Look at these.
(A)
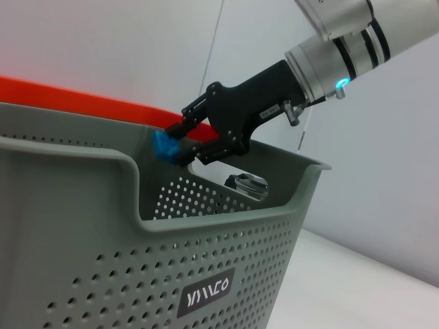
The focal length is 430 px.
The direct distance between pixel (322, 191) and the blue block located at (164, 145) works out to 20 inches.
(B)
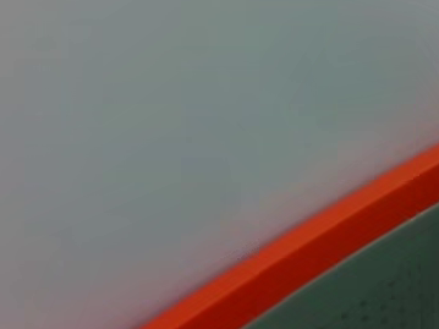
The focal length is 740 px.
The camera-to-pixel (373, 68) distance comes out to 10 inches.
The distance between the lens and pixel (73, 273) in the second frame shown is 9 inches.
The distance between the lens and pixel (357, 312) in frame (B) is 12 inches.
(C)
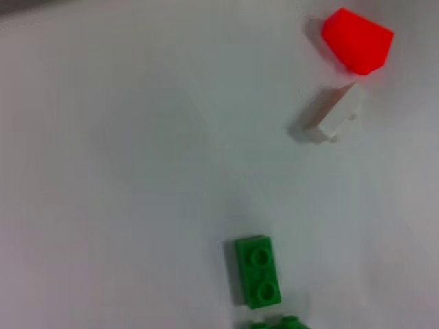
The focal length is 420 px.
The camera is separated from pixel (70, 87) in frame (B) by 8 inches.
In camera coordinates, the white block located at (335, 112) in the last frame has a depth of 8 inches.
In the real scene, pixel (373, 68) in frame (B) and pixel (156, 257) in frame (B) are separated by 4 inches, point to point.
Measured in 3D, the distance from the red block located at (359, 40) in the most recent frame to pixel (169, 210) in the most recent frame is 5 inches.
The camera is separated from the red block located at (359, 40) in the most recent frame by 8 inches.
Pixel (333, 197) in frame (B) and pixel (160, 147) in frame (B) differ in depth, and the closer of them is pixel (160, 147) in frame (B).
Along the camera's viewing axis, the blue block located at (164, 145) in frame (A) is 20 inches out.
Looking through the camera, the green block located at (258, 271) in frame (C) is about 8 inches away.
